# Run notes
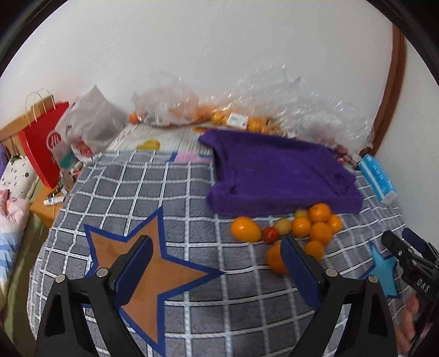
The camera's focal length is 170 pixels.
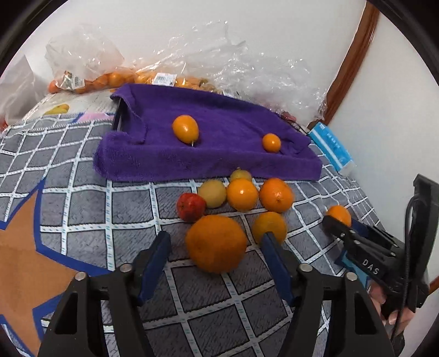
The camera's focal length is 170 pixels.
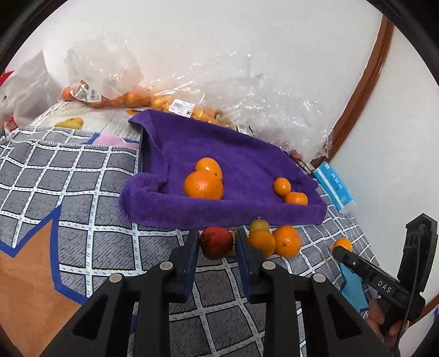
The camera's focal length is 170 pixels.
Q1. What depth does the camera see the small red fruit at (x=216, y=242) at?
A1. approx. 11.1 centimetres

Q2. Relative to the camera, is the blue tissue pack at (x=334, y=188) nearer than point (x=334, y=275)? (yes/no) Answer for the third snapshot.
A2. no

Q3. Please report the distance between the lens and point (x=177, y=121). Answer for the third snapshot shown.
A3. approx. 27.9 centimetres

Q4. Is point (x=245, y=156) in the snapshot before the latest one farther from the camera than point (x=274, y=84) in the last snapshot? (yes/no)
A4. no

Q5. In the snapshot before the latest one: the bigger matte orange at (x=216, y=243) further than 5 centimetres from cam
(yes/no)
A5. yes

